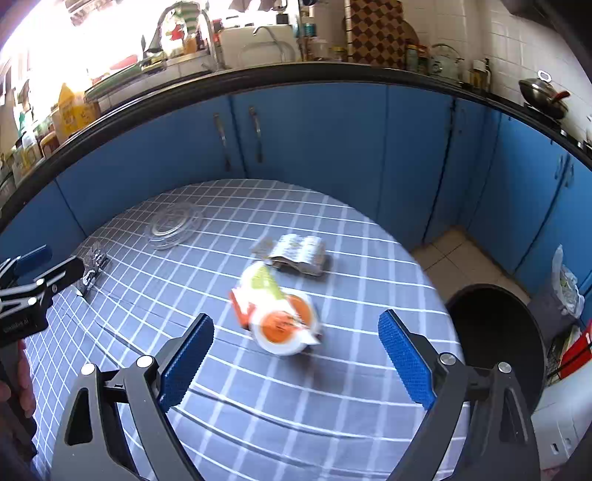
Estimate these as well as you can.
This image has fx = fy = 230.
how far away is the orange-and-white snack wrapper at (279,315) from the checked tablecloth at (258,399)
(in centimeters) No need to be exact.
approximately 6 cm
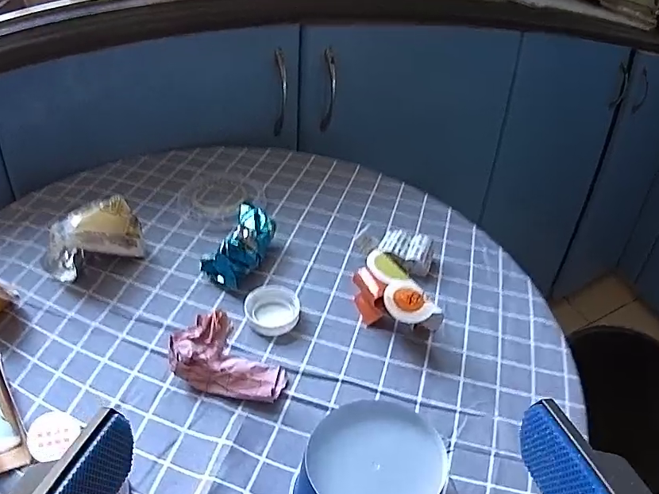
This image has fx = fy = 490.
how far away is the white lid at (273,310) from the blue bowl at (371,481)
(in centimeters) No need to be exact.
approximately 18 cm
